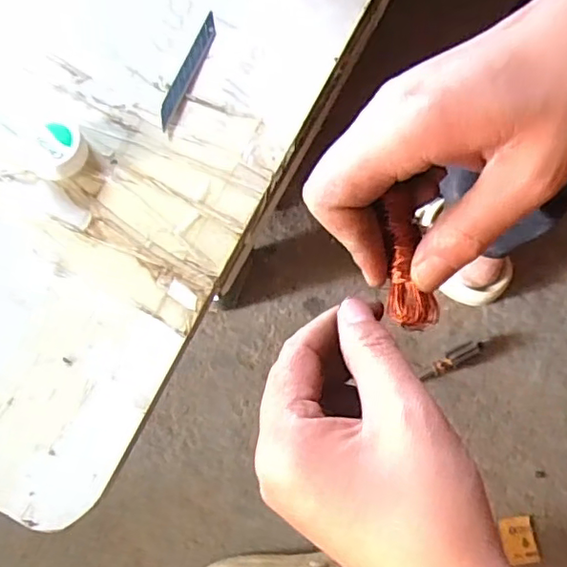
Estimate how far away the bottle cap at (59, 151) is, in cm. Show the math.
Endpoints: (57, 121), (57, 181)
Actual size ~ 3.2 cm
Size in pixels = 181 - 121 = 60 px
Focal length ~ 590 px
Depth = focal length * actual size / size in pixels = 590 * 3.2 / 60 = 31.5 cm
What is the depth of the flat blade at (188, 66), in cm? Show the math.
Endpoints: (213, 15), (162, 130)
Actual size ~ 7.1 cm
Size in pixels = sqrt((213 - 162)**2 + (130 - 15)**2) = 126 px
Depth = focal length * actual size / size in pixels = 590 * 7.1 / 126 = 33.2 cm
